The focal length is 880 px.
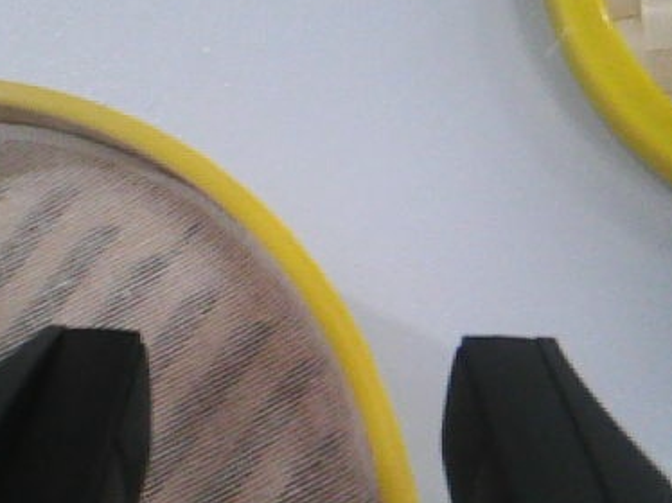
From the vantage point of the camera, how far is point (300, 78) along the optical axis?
32.4 centimetres

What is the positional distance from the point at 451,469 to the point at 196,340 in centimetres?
11.2

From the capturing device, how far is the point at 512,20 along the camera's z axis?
1.070 ft

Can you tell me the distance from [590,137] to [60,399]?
0.258 meters

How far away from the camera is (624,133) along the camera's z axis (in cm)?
30.5

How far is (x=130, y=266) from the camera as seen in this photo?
0.216 metres

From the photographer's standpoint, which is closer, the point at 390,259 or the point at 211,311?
the point at 211,311

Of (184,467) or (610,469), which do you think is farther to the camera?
(184,467)

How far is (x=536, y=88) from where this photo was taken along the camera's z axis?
0.321 metres

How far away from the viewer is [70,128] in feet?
0.675

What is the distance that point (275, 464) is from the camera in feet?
0.681

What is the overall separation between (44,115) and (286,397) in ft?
0.285

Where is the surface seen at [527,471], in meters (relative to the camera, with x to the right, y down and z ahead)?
(0.018, 0.021, 0.088)

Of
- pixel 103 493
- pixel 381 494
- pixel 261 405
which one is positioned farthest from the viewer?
pixel 261 405

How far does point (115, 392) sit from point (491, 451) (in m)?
0.041

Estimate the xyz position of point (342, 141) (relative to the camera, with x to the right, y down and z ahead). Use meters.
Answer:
(0.002, -0.040, 0.319)

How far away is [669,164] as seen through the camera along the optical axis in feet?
0.981

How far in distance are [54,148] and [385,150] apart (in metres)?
0.135

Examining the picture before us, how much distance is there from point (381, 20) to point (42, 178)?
0.518 ft

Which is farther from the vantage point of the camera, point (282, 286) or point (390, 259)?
point (390, 259)

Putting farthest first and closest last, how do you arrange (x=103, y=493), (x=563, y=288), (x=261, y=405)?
(x=563, y=288) → (x=261, y=405) → (x=103, y=493)

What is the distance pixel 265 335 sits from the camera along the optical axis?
0.212 meters

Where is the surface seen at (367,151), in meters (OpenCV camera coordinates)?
(0.011, -0.036, 0.317)
